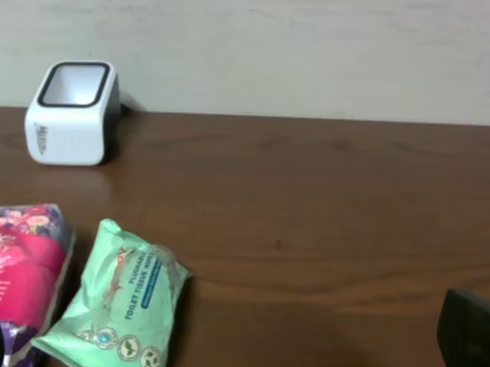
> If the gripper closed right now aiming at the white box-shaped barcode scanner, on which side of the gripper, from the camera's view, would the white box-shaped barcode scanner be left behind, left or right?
left
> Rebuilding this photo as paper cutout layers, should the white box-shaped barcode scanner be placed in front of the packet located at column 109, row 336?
no
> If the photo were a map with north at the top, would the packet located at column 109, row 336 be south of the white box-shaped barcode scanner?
yes
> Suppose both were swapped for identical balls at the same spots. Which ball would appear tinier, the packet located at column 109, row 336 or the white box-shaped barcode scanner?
the white box-shaped barcode scanner
